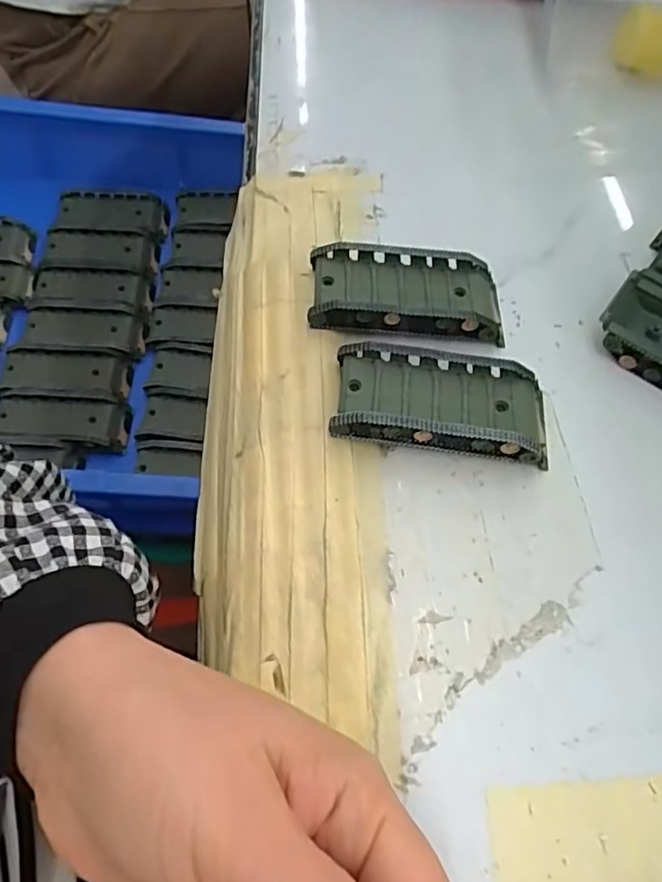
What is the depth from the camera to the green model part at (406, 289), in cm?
29.7
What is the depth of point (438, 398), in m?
0.257
